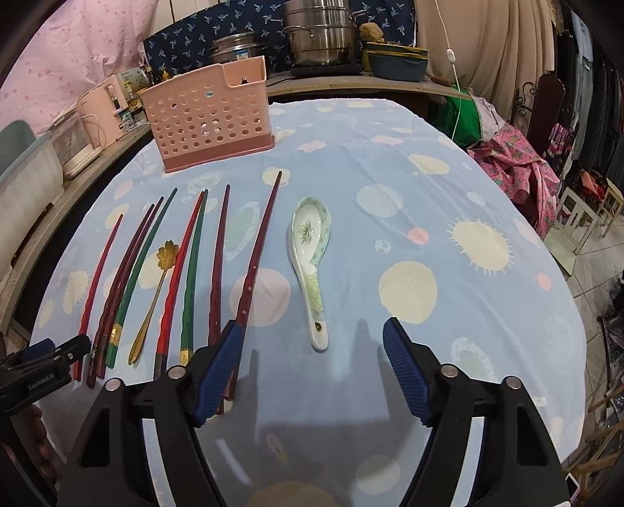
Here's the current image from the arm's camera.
Query: Find the depth of the surface at (396, 427). [millimetres]
Result: Roughly 104 mm
Query: What is the distance between the surface at (386, 143) and the surface at (289, 119), measured point to point (millimetres)?
Result: Roughly 213 mm
Query: So is the surface at (252, 309) further from the camera than 400 mm, would you say?
Result: No
Query: I'd like the distance from the camera to the surface at (149, 304). [millimetres]
Result: Roughly 170 mm
